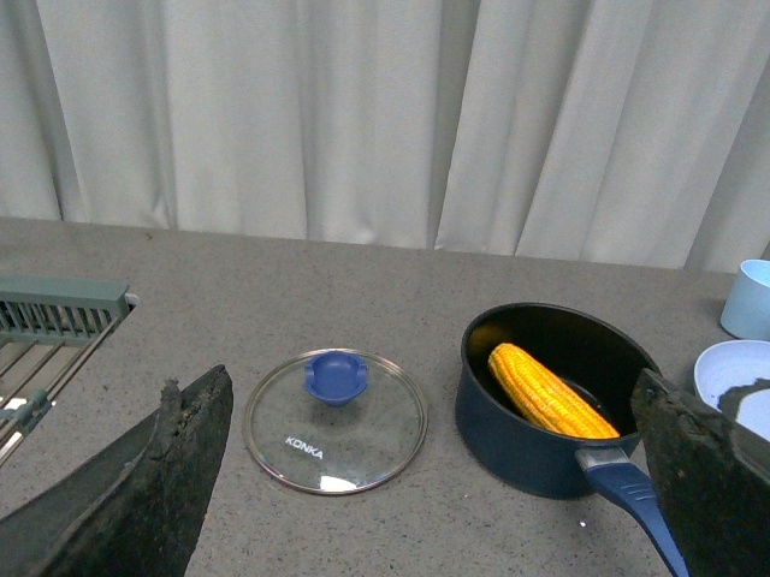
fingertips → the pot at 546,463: 0.306 meters
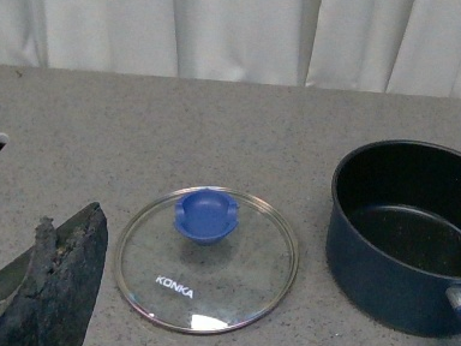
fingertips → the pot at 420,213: 0.435 meters
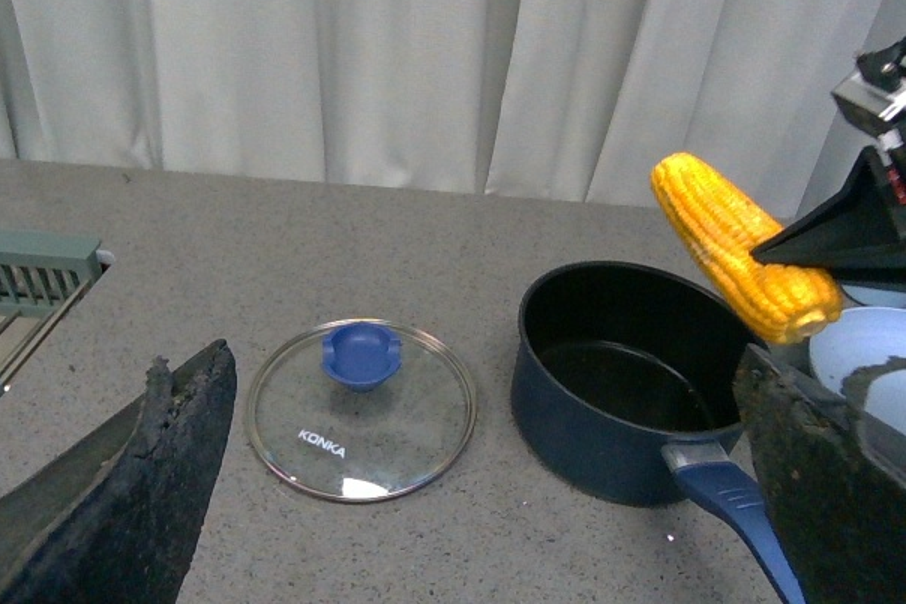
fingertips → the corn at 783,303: 0.230 meters
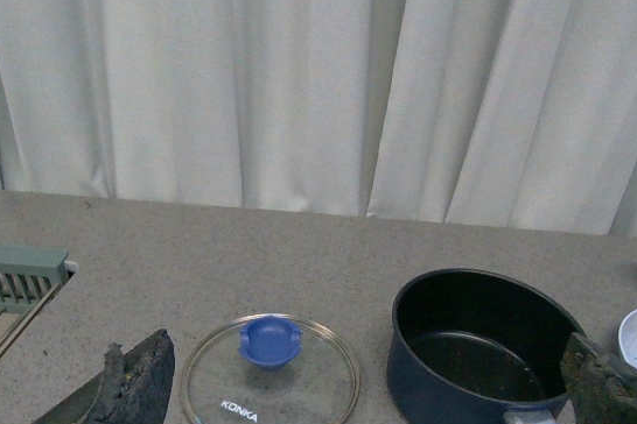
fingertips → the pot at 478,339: 0.436 meters
